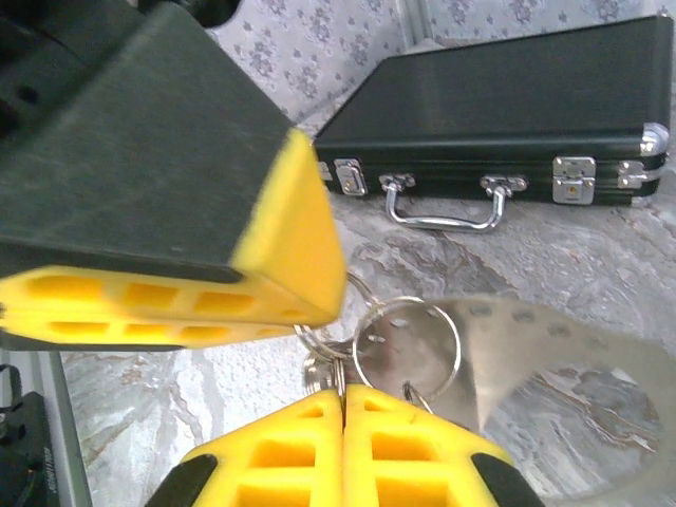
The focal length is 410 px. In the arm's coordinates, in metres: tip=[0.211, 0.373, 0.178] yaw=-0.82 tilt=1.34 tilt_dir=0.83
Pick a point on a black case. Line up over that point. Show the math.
Black case: at (564, 111)
Spot straight below the gripper: (344, 410)
Offset right in the image ≈ 0.153 m
Offset up in the image ≈ 0.258 m
Image right, in the arm's axes = (cos(yaw), sin(yaw)) = (cos(-0.82), sin(-0.82)) = (0.682, -0.731)
Image up, in the arm's axes = (-sin(yaw), cos(yaw)) = (0.731, 0.682)
Move = offset right * image right + offset up * image up = 0.153 * (0.682, -0.731) + 0.258 * (0.731, 0.682) = (0.293, 0.064) m
Goal = tip + move = (0.211, 0.373) + (0.293, 0.064) = (0.504, 0.437) m
Length of the move = sqrt(0.293^2 + 0.064^2) = 0.300 m
Lined up to begin with (within 0.02 m)? 0.300 >= 0.02, so no
